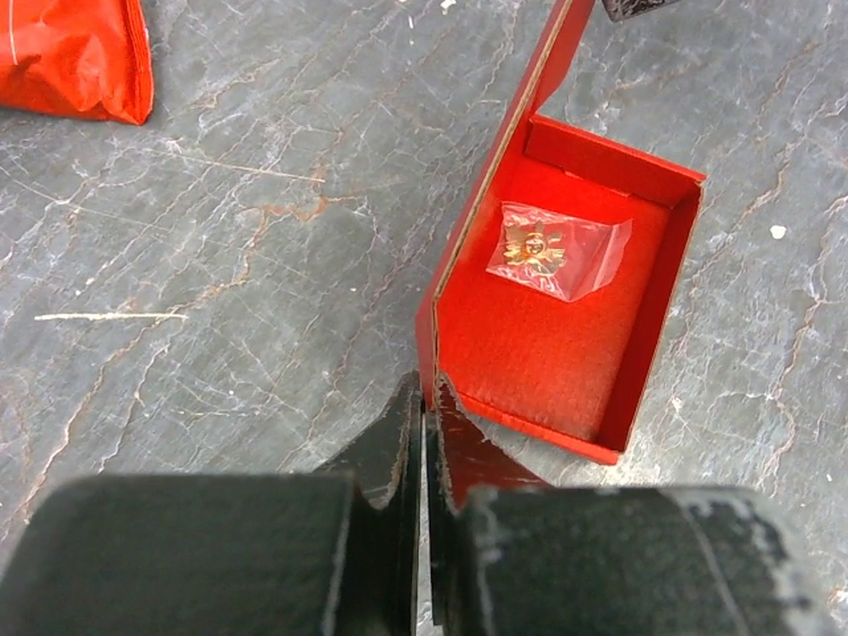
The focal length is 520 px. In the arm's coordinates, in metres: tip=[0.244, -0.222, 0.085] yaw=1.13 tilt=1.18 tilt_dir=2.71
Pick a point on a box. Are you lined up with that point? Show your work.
Box: pixel (549, 367)
Going straight down, the gripper lands at: (431, 418)
Gap right in the picture ≈ 0.050 m
Gap up in the picture ≈ 0.020 m
Picture right, in the arm's axes = (cos(yaw), sin(yaw)) = (cos(1.13), sin(1.13)) = (0.427, 0.904)
Picture up, in the arm's axes = (-sin(yaw), cos(yaw)) = (-0.904, 0.427)
Move = gap right × picture right + gap up × picture up = 0.050 × (0.427, 0.904) + 0.020 × (-0.904, 0.427) = (0.003, 0.054) m
Goal = tip + move = (0.244, -0.222) + (0.003, 0.054) = (0.247, -0.168) m
Length of the move = √(0.003² + 0.054²) = 0.054 m
Lined up (within 0.02 m)? 0.054 ≥ 0.02, so no
